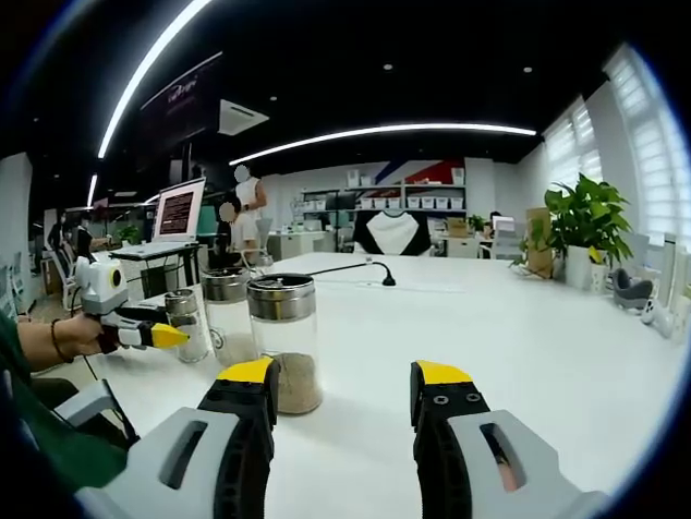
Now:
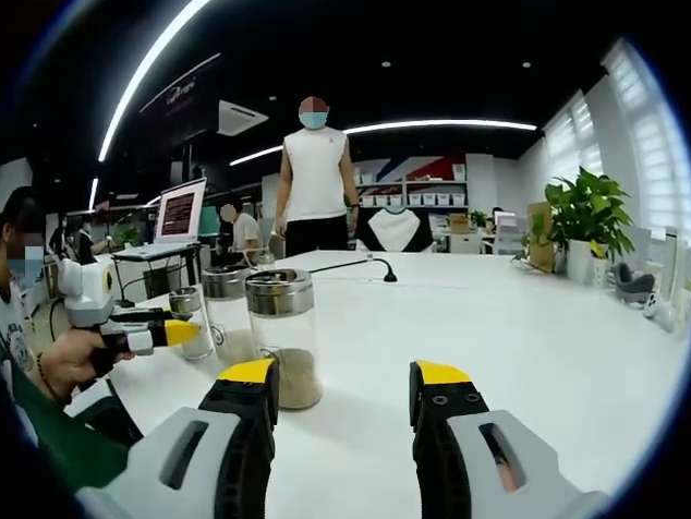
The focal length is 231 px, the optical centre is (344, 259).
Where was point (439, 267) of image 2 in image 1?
[438, 271]
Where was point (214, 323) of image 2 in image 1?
[213, 326]
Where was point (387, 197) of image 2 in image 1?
[385, 200]
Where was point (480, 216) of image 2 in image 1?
[478, 220]
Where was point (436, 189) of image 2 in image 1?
[435, 192]
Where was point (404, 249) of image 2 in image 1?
[402, 252]
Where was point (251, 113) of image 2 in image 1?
[251, 113]
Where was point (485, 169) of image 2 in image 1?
[484, 173]
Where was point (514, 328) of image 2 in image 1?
[513, 334]
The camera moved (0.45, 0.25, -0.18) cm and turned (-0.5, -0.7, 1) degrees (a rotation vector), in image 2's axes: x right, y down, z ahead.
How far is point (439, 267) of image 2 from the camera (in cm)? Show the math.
Same point in image 1: (438, 271)
Lens distortion: small
With the camera's turn undone = (438, 271) rotated by (0.5, 0.7, -1) degrees = (441, 267)
Shift in x = 441 − 439 = 2 px, too small to triangulate
Estimated depth ≈ 76.5 cm
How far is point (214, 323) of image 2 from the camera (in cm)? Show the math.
Same point in image 1: (213, 326)
Lens distortion: too large to triangulate
Estimated depth ≈ 19.2 cm
